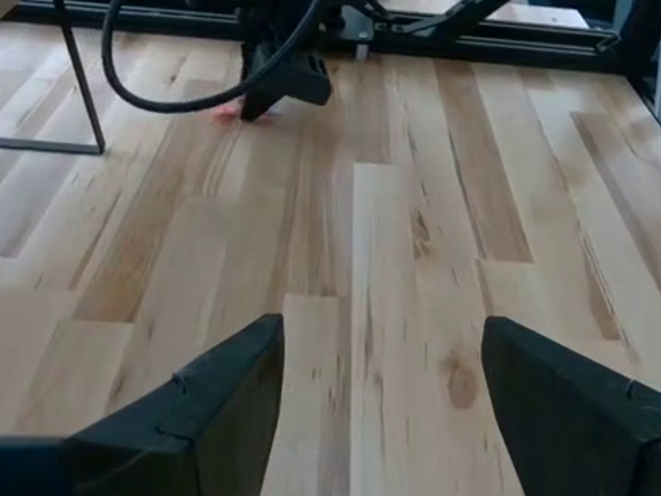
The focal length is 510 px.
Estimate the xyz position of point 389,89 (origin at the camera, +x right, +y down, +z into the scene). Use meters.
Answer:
(0.061, -0.162, 0.514)

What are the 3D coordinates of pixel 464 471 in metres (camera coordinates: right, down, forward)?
(0.069, 0.116, 0.257)

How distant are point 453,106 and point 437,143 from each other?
7.0cm

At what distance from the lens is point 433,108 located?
0.496 meters

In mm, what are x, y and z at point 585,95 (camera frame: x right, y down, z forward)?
(275, -164, 532)

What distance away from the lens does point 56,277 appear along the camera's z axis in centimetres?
32.8

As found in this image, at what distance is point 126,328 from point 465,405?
20.4 cm

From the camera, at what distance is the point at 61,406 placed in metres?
0.270

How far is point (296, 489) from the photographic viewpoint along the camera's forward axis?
0.810ft

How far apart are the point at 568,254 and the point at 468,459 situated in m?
0.184

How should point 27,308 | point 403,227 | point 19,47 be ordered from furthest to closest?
point 19,47
point 403,227
point 27,308

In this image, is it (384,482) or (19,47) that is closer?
(384,482)

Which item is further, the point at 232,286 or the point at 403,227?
the point at 403,227

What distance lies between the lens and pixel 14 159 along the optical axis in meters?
0.405

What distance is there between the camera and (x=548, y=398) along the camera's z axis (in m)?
0.078

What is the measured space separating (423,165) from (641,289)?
19.2 cm

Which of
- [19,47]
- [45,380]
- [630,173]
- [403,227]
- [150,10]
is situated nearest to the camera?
[45,380]

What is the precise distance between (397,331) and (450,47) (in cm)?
38.0

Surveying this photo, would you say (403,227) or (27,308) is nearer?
(27,308)

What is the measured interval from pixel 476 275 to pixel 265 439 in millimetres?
284

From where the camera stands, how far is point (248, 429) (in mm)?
78

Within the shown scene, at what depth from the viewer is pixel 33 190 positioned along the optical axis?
38.1 cm

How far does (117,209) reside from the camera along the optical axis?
14.70 inches
